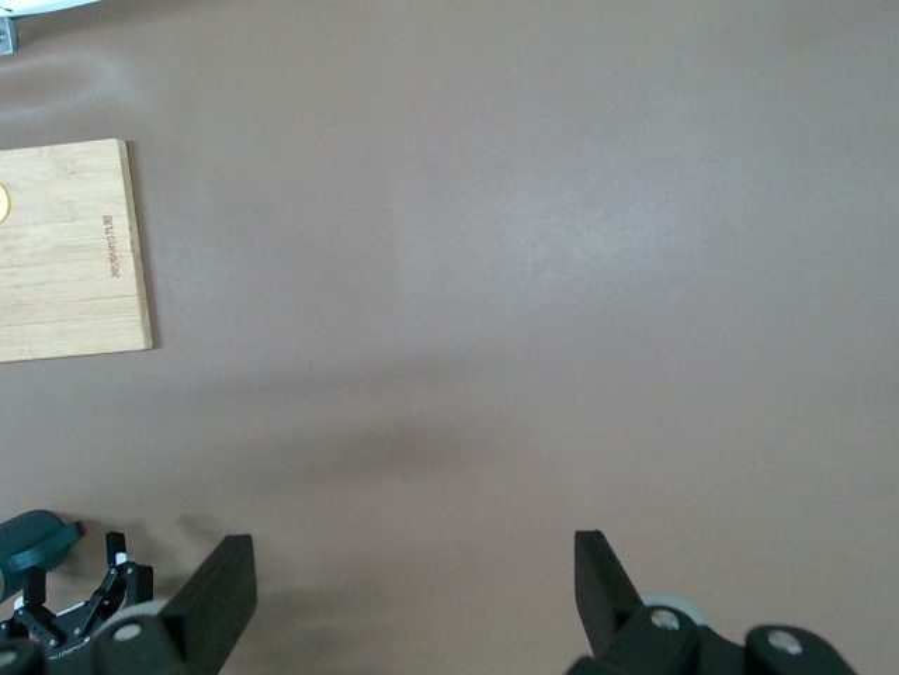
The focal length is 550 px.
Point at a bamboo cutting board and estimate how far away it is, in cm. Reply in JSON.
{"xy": [73, 294], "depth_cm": 61.2}
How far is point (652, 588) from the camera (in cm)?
62.2
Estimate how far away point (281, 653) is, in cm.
66.1
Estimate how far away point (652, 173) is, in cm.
57.5
